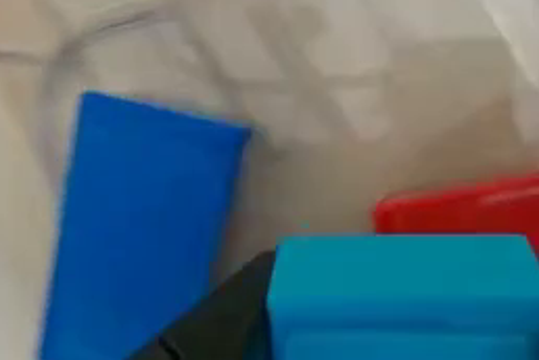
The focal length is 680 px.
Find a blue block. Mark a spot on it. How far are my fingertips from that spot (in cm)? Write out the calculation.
Where the fingertips would meet: at (406, 281), depth ≈ 10.9 cm
Blue block: at (155, 168), depth ≈ 14.6 cm
Forward = object depth - fingertip depth = 14.6 - 10.9 = 3.7 cm
Right of the fingertips ≈ -5.0 cm
Down from the fingertips ≈ -1.8 cm
Straight-line distance = √(forward² + right² + down²) = √(3.7² + (-5.0)² + (-1.8)²) = 6.5 cm
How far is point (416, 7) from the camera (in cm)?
15.1
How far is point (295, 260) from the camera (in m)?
0.09
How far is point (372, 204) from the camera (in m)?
0.16
